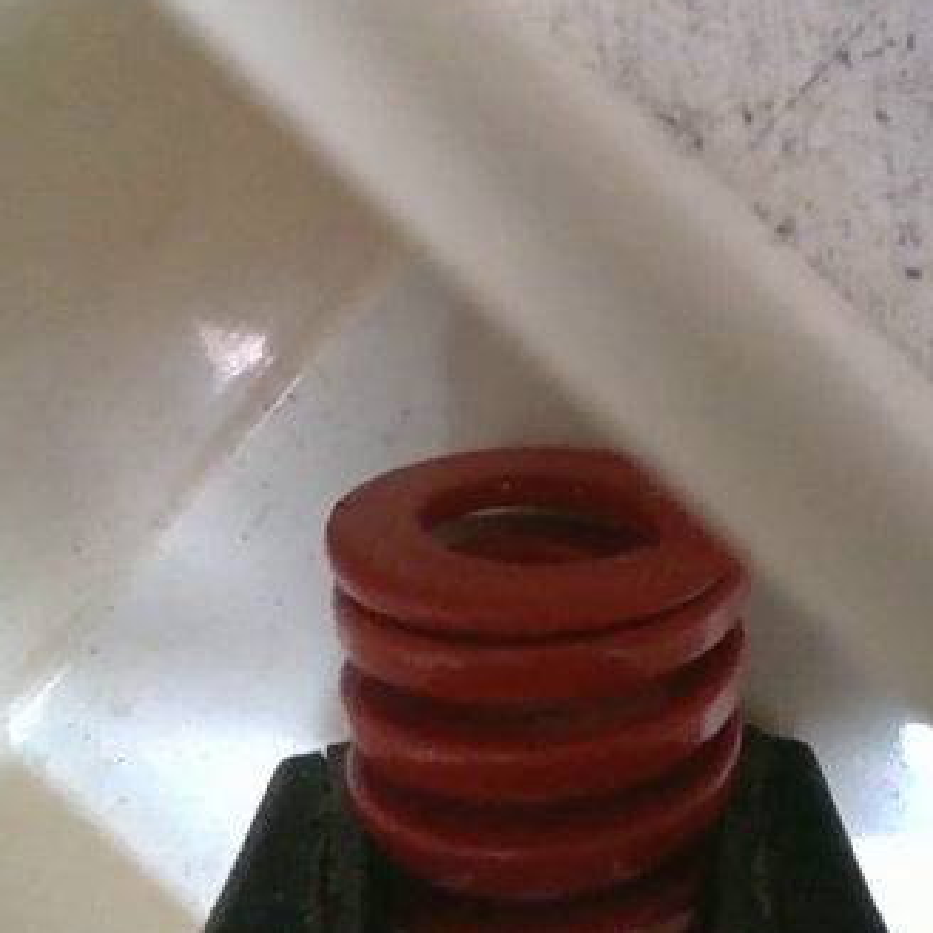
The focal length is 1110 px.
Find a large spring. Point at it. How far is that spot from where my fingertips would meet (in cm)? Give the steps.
Where the fingertips would meet: at (526, 800), depth ≈ 9.6 cm
Large spring: at (533, 607), depth ≈ 7.2 cm
Ahead = object depth - fingertip depth = 7.2 - 9.6 = -2.4 cm
Right of the fingertips ≈ 0.0 cm
Down from the fingertips ≈ -2.1 cm
Distance = sqrt(ahead^2 + right^2 + down^2) = sqrt((-2.4)^2 + 0.0^2 + (-2.1)^2) = 3.2 cm
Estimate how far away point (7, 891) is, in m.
0.118
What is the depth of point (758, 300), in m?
0.086
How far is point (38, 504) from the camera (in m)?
0.106
